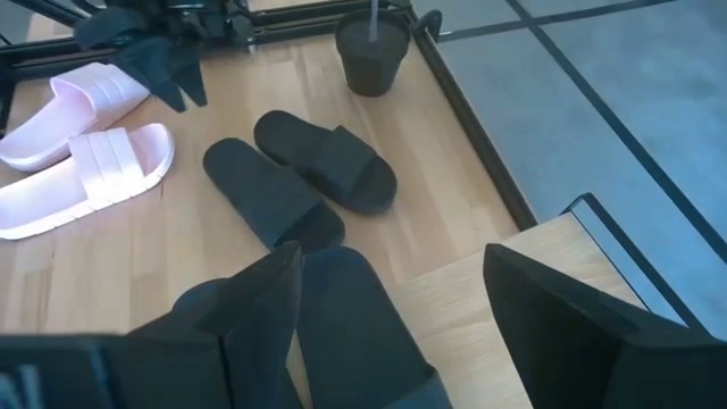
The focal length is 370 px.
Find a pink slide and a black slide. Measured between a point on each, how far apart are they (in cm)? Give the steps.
Pink slide: at (117, 164), depth ~ 49.9 cm
Black slide: at (339, 164), depth ~ 50.9 cm
Offset across the image ~ 30.2 cm
Depth offset = 50.9 - 49.9 = 1.0 cm
Straight-line distance = sqrt(offset across the image**2 + depth offset**2) = sqrt(30.2**2 + 1.0**2) = 30.2 cm
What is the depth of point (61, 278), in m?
0.46
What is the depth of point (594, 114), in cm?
190.4
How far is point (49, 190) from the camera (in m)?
0.50
